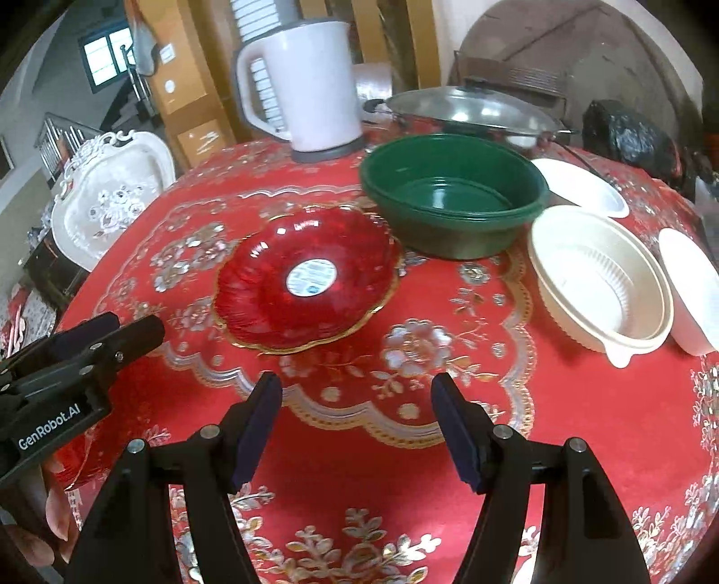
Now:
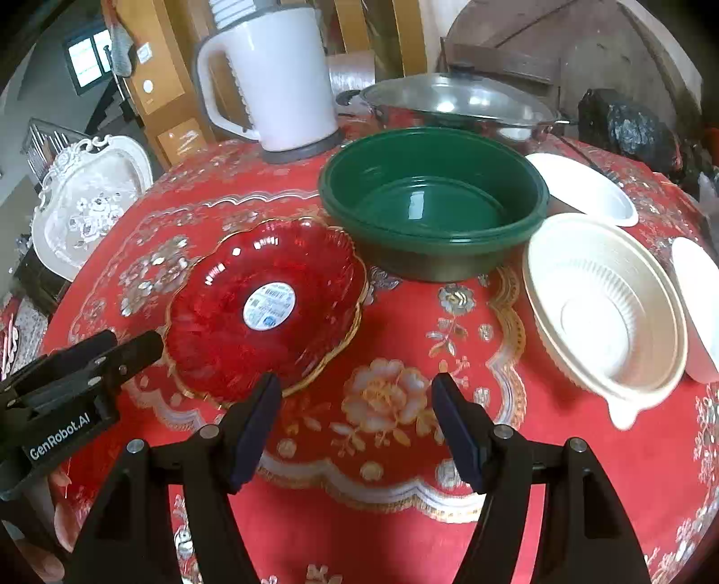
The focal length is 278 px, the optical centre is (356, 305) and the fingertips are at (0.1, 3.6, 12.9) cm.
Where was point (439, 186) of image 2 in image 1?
[456, 186]
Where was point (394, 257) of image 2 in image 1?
[423, 238]
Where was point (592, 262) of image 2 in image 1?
[588, 247]
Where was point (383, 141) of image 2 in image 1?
[409, 145]
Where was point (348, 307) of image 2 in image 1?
[383, 278]
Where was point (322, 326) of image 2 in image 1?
[360, 293]
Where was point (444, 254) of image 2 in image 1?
[464, 230]
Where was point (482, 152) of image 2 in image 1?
[494, 156]
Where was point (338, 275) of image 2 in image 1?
[374, 253]
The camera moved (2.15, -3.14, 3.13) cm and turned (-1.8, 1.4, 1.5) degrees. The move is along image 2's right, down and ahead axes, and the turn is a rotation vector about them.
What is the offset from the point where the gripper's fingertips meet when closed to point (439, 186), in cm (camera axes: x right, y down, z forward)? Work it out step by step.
In image 1: (456, 186)
Lens distortion: too large to triangulate
Depth by eye ≈ 25.3 cm
Right of the camera ≈ 8.4 cm
Down from the camera ≈ -12.0 cm
Offset = (right, down, depth) − fingertips = (8.4, -12.0, 25.3) − (0.1, 3.6, 12.9) = (8.3, -15.6, 12.4) cm
Is that point where the fingertips would close? no
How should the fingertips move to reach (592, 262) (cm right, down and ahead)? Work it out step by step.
In image 1: (588, 247)
Lens distortion: too large to triangulate
Depth by eye ≈ 15.4 cm
Right of the camera ≈ 18.1 cm
Down from the camera ≈ -3.4 cm
Offset = (right, down, depth) − fingertips = (18.1, -3.4, 15.4) − (0.1, 3.6, 12.9) = (18.0, -7.0, 2.5) cm
Is that point where the fingertips would close? no
